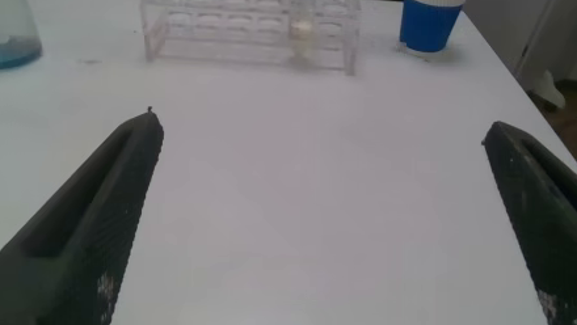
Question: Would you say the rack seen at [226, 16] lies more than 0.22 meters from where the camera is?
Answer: Yes

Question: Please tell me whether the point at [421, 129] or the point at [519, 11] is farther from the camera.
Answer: The point at [519, 11] sits farther back.

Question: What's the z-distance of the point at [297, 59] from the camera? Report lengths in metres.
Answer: 0.492 meters from the camera.

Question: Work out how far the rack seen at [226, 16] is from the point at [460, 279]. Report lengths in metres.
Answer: approx 0.378 meters

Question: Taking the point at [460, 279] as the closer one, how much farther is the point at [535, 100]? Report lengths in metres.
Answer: by 1.455 meters

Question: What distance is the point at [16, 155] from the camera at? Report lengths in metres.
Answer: 0.353 meters or so.

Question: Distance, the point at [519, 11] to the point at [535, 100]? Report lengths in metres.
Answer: Approximately 0.432 meters.

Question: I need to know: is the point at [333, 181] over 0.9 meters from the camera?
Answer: No

